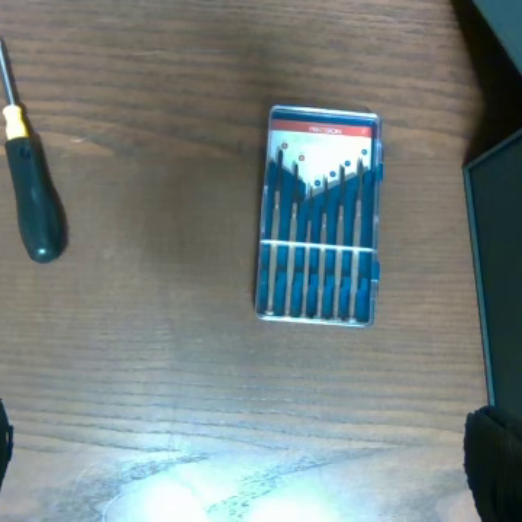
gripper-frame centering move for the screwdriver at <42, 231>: left: 115 millimetres; down: 32 millimetres
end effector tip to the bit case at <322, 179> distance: 222 millimetres
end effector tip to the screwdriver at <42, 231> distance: 216 millimetres
